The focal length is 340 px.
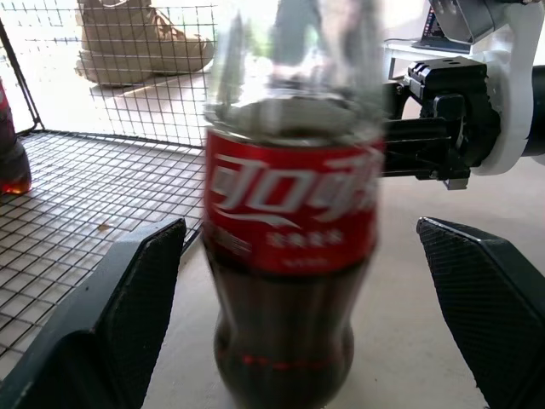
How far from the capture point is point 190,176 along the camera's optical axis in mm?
281

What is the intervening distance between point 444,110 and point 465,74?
1.8 cm

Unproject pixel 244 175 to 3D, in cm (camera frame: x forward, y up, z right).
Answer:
(8.0, 0.7, -0.7)

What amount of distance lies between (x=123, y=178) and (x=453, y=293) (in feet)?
0.865

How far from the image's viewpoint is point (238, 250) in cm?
8.7

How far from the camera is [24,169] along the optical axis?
26.1cm

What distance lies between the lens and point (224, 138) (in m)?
0.082

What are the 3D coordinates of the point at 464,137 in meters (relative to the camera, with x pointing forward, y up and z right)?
(0.149, 0.030, 0.086)

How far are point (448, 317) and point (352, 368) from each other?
0.259ft

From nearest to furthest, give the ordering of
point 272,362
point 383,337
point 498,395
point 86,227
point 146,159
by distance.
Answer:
1. point 498,395
2. point 272,362
3. point 383,337
4. point 86,227
5. point 146,159

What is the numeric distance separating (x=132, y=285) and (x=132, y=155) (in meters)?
0.274

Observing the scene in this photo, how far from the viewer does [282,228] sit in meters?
0.082

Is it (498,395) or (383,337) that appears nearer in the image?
(498,395)

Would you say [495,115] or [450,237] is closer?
[450,237]

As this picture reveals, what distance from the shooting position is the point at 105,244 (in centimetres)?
20.8

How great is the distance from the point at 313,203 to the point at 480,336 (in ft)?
0.148

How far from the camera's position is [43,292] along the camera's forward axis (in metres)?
0.176

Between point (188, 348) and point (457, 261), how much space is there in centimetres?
11.9

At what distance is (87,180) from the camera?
0.906ft

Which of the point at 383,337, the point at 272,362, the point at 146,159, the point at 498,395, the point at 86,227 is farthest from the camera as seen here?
the point at 146,159

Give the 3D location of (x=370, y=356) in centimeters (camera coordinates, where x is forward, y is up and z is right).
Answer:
(15.0, -6.8, 4.4)

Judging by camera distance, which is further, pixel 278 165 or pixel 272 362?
pixel 272 362

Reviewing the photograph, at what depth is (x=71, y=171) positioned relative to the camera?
0.288 metres
